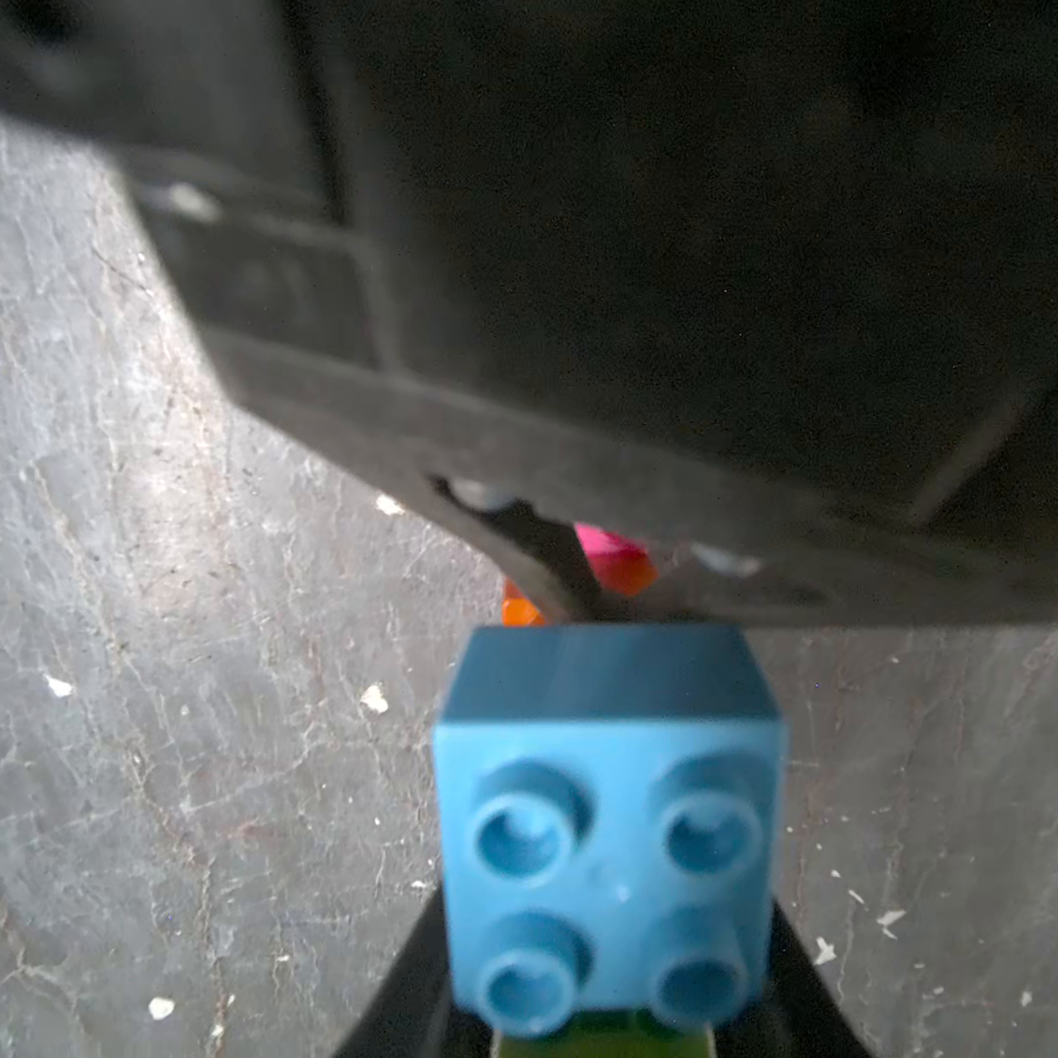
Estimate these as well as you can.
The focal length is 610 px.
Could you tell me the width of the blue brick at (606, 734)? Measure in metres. 0.033 m
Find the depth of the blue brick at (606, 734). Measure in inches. 2.3 in
